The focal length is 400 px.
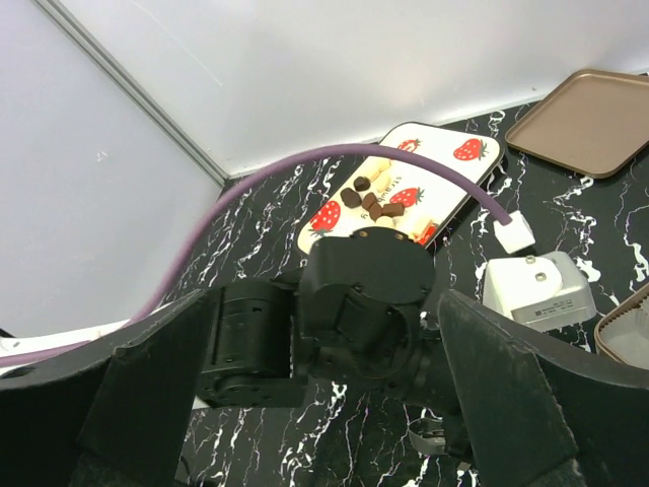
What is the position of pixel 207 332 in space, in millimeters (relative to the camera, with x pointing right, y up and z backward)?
(-44, -31, -145)

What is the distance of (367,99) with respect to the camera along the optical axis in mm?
817

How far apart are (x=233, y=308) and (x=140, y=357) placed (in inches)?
6.68

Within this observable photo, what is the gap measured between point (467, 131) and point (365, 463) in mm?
581

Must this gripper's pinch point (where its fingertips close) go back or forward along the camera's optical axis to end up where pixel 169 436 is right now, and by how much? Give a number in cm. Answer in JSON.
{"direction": "back", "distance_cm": 4.0}

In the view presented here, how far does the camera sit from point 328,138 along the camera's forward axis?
0.934 m

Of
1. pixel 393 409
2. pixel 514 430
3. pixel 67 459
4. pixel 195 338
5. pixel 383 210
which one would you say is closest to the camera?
pixel 67 459

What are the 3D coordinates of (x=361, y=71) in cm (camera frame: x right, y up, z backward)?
(6.4, 34.2, -76.7)

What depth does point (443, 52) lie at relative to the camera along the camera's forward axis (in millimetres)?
693

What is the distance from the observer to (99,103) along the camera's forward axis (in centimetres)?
89.9

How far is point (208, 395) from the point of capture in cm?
25.0

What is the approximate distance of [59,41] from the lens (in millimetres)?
839

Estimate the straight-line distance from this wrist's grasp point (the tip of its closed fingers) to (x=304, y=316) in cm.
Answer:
7.6

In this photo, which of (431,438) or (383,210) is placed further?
(383,210)

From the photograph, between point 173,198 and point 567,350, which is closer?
point 567,350

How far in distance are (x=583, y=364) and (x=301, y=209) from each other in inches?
31.27

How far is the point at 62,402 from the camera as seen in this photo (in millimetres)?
66

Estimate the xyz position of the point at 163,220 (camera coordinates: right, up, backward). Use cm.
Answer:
(-42.4, 7.0, -101.7)

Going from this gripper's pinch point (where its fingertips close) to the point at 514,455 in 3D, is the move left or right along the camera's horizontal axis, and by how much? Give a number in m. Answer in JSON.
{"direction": "right", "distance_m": 0.044}

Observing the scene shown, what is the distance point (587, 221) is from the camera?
1.679 feet

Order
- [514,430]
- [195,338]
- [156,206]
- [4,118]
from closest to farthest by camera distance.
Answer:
1. [514,430]
2. [195,338]
3. [4,118]
4. [156,206]

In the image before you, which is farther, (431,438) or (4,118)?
(4,118)

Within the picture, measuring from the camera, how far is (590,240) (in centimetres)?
49.4

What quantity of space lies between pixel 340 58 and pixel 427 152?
24.6cm

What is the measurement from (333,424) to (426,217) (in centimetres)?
34.6

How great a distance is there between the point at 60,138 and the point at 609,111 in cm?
102.0

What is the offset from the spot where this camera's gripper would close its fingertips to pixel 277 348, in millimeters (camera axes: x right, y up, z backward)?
(-31, -44, -102)
